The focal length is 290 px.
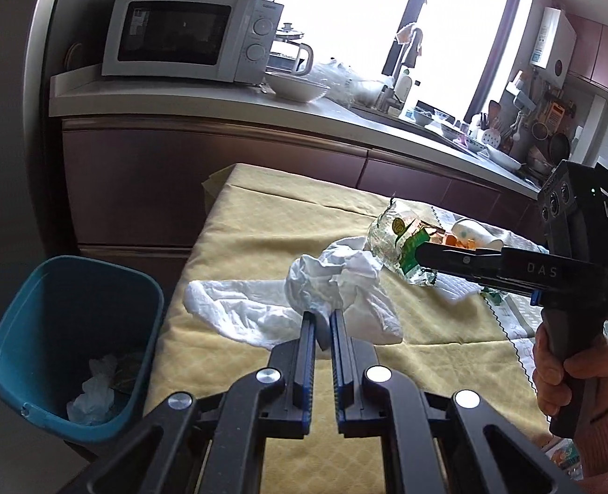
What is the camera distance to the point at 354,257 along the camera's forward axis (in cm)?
14.2

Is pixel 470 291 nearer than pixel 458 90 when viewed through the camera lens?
Yes

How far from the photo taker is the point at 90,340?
0.306 metres

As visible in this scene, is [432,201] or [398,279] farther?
[432,201]

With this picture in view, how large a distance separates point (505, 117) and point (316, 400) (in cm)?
186.0

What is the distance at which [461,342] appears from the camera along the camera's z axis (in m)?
0.256

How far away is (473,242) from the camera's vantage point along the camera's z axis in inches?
15.97

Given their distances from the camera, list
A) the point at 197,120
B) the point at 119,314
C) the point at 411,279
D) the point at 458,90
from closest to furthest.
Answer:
the point at 411,279 → the point at 119,314 → the point at 197,120 → the point at 458,90

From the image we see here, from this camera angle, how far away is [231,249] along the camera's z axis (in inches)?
10.94

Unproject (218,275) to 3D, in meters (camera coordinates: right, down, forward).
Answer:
(-0.076, 0.025, 0.247)

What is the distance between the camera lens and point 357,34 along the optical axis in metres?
1.030

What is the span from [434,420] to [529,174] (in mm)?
2204

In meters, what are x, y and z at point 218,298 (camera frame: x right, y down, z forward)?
(-0.037, 0.022, 0.120)

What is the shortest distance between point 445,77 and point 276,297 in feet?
5.675

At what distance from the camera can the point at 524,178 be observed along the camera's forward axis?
1.201 metres

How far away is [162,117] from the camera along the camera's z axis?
1.548 ft

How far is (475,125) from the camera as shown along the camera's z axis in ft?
4.620

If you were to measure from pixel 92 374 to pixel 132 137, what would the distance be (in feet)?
1.425

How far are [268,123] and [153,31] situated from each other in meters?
0.411

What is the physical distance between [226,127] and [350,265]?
0.496 meters

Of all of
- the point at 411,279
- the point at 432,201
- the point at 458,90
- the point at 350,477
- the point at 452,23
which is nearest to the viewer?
the point at 350,477

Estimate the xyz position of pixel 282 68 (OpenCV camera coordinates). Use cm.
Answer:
(-8.7, -65.0, 90.6)

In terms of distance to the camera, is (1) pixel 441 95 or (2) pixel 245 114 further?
(1) pixel 441 95
